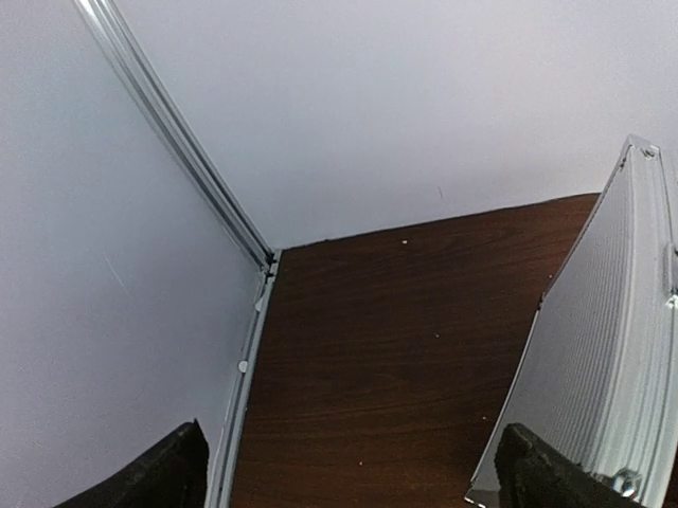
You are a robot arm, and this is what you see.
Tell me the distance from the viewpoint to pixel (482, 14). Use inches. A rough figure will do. 12
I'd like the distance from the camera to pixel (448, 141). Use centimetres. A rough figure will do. 42
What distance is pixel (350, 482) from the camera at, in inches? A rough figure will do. 12
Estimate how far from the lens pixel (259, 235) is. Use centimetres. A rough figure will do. 58
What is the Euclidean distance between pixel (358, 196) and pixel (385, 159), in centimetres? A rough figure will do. 7
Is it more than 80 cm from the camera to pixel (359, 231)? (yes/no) no
